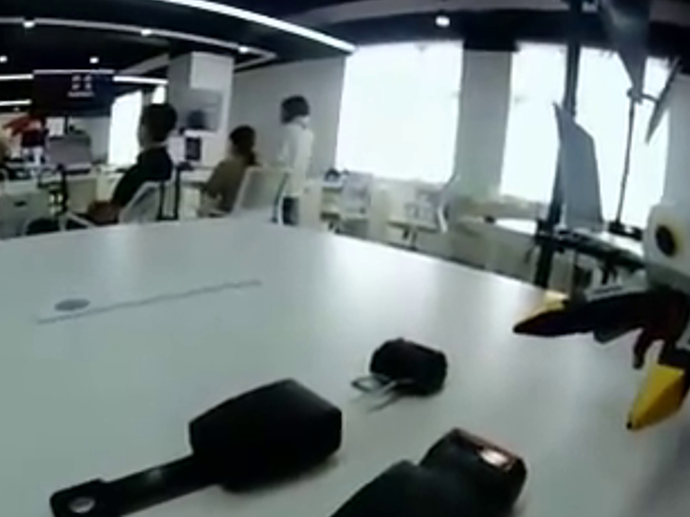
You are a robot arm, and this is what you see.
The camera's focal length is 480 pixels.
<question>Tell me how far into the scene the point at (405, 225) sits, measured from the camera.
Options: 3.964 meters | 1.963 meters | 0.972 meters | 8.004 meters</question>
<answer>3.964 meters</answer>
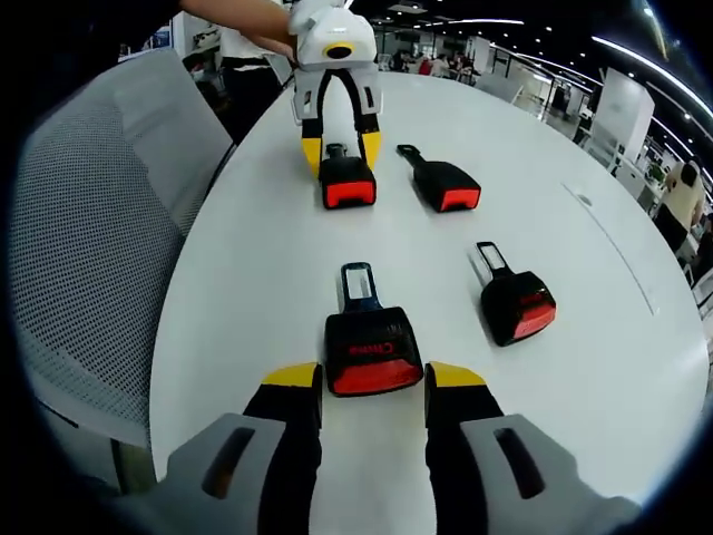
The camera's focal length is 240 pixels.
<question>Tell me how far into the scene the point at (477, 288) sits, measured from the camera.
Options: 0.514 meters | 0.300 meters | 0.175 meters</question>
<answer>0.175 meters</answer>
